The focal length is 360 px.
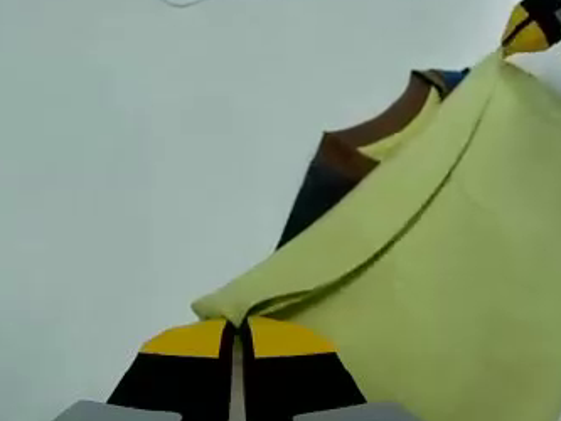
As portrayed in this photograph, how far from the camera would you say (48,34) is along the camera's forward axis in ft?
0.820

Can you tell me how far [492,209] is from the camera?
0.186 metres

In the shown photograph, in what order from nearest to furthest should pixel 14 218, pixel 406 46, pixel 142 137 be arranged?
pixel 14 218 → pixel 142 137 → pixel 406 46

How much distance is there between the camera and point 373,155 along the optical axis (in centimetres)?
20.6

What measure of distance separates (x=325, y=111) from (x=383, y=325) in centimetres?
14.2

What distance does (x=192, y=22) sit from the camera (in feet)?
0.894

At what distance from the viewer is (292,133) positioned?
214 millimetres

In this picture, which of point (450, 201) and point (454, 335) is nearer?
point (454, 335)

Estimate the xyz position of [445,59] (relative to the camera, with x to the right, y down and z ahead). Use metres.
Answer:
(0.159, -0.134, 0.288)

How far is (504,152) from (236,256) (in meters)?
0.193

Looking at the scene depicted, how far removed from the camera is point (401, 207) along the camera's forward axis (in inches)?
6.98

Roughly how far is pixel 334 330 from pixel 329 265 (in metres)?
0.029

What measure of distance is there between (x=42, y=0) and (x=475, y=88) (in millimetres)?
453

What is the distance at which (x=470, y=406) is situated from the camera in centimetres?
12.9

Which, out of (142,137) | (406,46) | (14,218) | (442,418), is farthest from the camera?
(406,46)

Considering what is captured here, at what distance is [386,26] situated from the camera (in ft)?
1.007

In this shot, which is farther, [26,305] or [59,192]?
[59,192]

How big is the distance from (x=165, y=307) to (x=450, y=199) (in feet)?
0.521

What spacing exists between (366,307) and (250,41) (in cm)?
21.9

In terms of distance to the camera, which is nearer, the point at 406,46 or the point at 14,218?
the point at 14,218

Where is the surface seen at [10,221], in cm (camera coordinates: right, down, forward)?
(-14.8, 1.2, 15.7)

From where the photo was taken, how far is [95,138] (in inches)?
7.65

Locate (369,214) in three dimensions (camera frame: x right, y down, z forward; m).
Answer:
(0.044, 0.003, 0.173)
